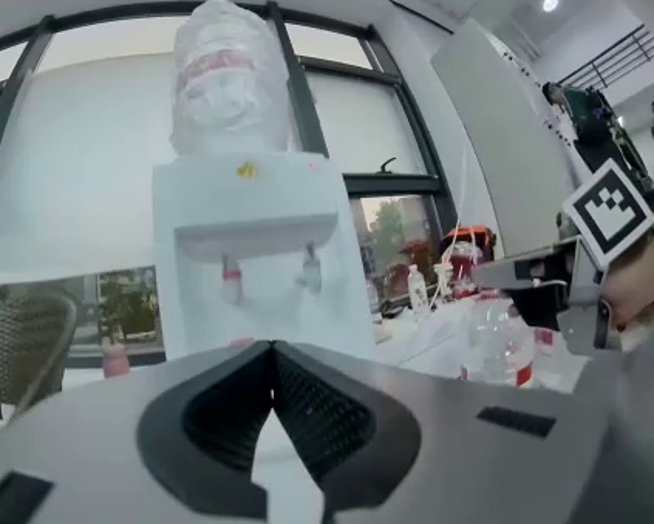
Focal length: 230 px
Find the depth of the spot at (149, 337). In mm, please. 729 mm, roughly.
Find the depth of the spot at (107, 319). In mm, please. 674 mm, roughly.
Find the depth of the spot at (116, 330). In mm, please. 683 mm, roughly.
